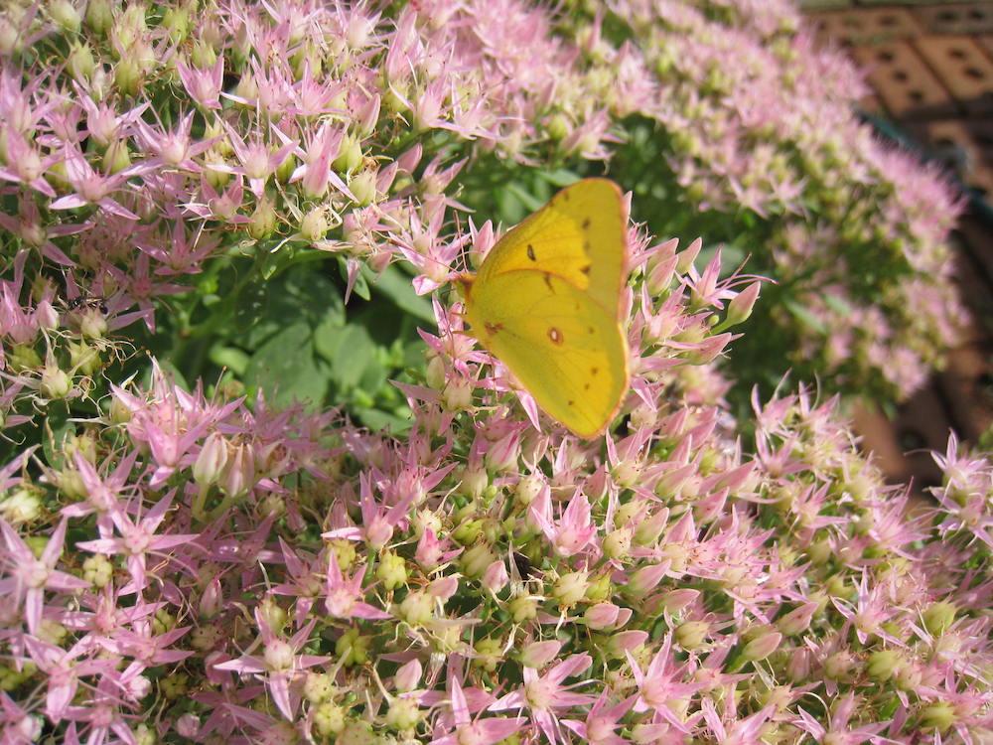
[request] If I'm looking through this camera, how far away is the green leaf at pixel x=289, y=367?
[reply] About 17.7 cm
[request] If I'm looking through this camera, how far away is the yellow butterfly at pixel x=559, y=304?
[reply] About 13.8 cm
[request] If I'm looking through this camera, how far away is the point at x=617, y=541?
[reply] About 14.0 cm
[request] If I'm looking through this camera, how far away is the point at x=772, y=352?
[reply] About 25.5 cm
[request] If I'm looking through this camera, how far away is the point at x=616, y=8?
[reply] About 23.5 cm
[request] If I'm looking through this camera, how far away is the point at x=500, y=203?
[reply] About 20.4 cm
